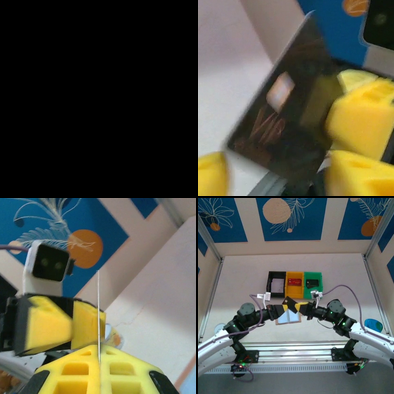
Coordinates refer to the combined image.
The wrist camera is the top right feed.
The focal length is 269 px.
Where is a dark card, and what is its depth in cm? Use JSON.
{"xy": [281, 107], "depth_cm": 9.7}
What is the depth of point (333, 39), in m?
0.74
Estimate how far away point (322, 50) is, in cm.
10.8
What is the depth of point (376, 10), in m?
0.20
